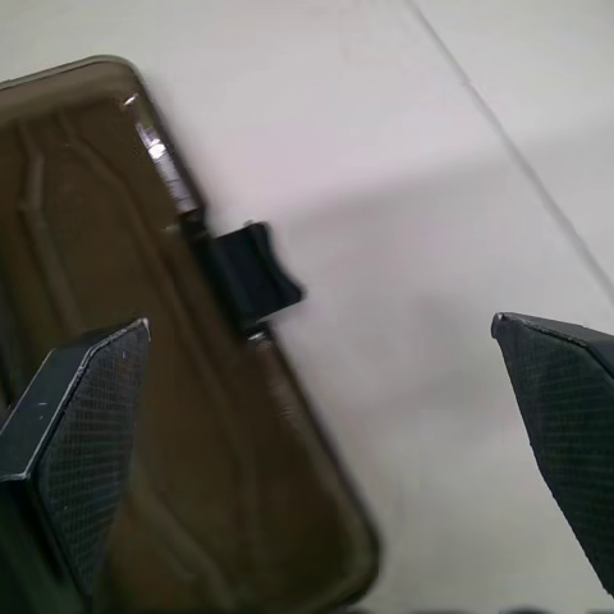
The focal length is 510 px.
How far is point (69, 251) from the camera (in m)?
0.17
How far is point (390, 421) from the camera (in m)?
0.15
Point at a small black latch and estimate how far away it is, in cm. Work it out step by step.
Pixel: (248, 280)
Opposite edges: (227, 234), (271, 314)
Size in pixels = √((271 − 227)² + (314 − 234)²) = 91 px
Real size ≈ 3.1 cm
Distance = focal length × real size / size in pixels = 510 × 3.1 / 91 = 17.4 cm
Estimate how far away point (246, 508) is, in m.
0.14
